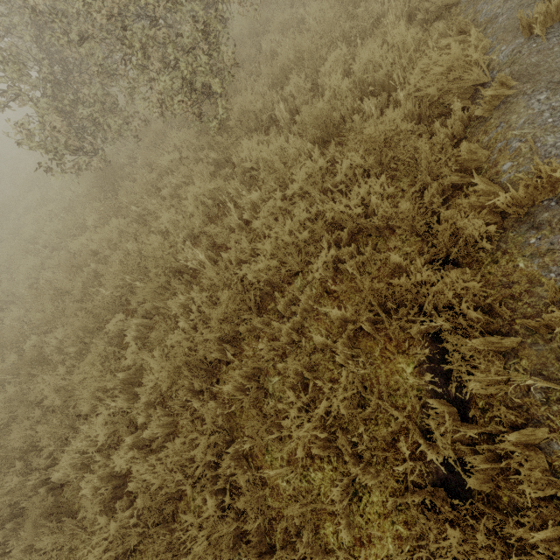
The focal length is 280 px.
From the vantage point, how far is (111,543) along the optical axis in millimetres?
3078

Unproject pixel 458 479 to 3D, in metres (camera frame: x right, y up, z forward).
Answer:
(1.39, -1.55, 2.17)

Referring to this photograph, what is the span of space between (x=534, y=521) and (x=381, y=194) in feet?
9.86

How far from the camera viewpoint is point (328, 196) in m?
3.86

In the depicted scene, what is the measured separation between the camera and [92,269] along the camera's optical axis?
5.80 m

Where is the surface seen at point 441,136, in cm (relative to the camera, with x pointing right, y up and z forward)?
(166, 147, 288)

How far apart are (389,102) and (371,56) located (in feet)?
2.20

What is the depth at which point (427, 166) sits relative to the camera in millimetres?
3033

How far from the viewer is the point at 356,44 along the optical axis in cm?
491

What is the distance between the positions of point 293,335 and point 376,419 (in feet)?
3.60

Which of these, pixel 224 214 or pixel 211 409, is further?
pixel 224 214

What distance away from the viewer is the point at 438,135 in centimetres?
313

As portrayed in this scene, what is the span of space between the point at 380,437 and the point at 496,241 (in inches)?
75.9

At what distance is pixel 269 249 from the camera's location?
321 cm

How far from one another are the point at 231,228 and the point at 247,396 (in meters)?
2.60

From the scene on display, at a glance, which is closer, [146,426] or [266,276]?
[266,276]

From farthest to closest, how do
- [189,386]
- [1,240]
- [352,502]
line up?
[1,240], [189,386], [352,502]

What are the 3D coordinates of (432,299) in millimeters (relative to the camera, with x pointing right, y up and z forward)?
(1392, -179, 2553)

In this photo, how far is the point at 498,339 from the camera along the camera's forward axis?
7.06 feet

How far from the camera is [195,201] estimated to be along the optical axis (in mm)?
4645

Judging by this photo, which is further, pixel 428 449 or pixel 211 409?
pixel 211 409

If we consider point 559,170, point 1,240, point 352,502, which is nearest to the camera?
point 559,170

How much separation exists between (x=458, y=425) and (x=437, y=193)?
89.4 inches
